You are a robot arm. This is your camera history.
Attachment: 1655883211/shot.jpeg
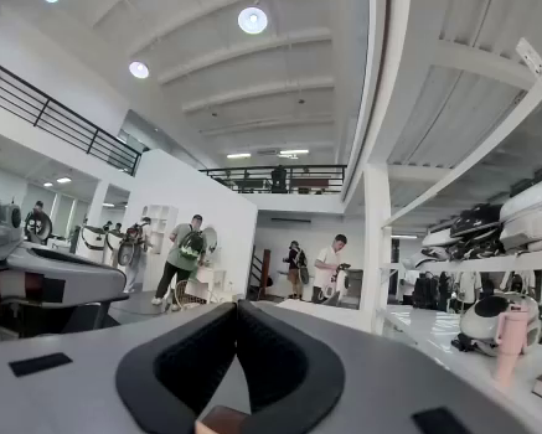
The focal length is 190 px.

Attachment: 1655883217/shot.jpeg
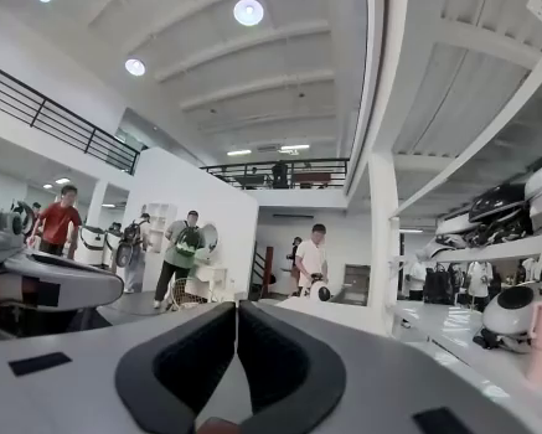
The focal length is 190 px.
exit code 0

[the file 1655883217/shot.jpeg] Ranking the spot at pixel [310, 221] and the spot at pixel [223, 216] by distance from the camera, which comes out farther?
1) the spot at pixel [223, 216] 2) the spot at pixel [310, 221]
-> 2
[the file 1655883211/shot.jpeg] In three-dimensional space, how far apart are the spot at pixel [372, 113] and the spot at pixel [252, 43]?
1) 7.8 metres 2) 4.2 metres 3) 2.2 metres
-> 2
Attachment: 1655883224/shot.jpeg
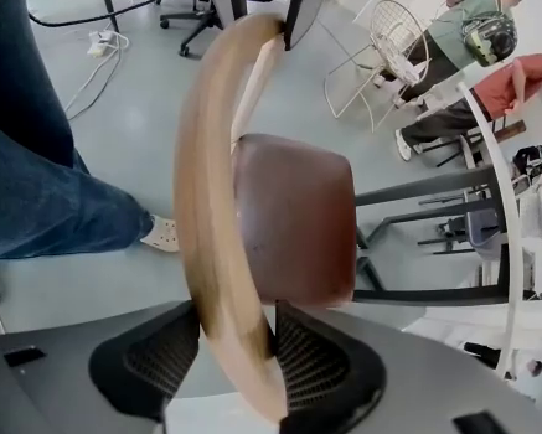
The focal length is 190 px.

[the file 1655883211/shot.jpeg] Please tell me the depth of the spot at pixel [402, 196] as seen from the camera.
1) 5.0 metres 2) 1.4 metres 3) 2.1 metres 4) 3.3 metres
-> 4
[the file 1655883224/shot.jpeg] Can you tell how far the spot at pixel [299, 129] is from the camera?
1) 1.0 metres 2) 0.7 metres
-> 1
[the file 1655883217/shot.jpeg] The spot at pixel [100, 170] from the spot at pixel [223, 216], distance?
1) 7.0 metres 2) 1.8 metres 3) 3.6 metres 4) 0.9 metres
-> 3
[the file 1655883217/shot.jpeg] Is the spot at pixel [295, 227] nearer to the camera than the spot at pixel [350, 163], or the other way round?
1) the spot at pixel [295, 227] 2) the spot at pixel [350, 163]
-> 2
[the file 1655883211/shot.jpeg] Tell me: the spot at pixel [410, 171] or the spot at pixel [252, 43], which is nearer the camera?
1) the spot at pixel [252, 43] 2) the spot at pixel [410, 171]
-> 2
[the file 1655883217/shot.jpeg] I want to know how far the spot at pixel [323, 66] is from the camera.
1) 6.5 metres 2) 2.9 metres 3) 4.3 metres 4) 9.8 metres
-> 3
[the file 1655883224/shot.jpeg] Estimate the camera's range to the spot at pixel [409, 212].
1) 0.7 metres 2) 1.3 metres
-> 2
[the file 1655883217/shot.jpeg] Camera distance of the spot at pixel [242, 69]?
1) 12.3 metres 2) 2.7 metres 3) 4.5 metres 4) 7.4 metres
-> 3
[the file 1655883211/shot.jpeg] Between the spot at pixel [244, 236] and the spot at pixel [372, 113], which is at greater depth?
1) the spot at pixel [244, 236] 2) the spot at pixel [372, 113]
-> 1
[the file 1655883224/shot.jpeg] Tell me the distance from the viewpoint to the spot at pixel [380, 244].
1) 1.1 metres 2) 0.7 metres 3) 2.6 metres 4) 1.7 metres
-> 1
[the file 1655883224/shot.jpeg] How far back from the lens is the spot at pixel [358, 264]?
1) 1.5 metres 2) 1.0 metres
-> 2
